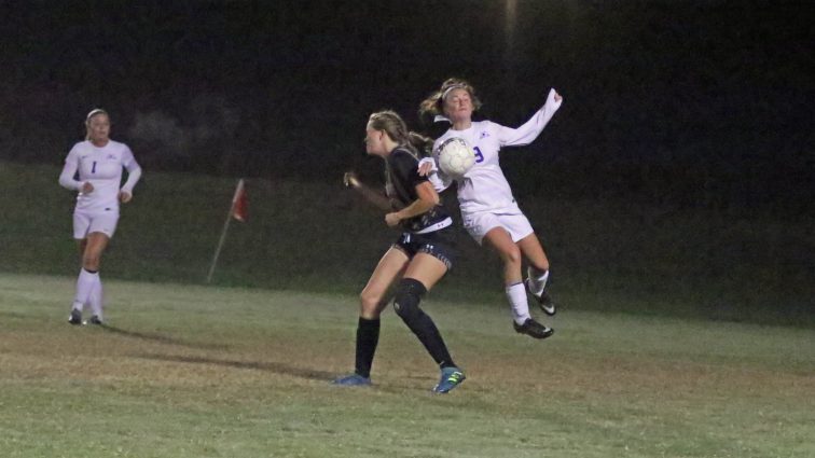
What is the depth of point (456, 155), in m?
18.750
